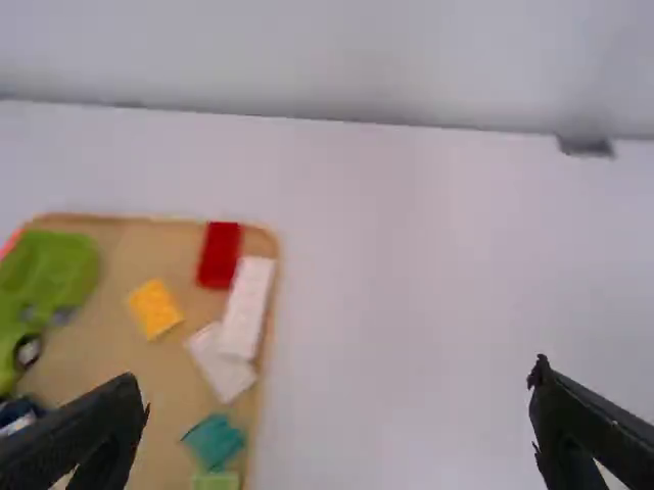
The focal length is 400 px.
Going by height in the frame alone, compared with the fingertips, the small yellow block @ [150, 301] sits higher.
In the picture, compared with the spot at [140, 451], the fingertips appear higher.
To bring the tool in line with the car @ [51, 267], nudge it left.
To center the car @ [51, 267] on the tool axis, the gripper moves 10.3 inches left and 4.1 inches down.
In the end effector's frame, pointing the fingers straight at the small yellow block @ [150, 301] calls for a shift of 6.4 inches left and 4.9 inches down.
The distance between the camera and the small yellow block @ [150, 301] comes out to 13.8 inches.
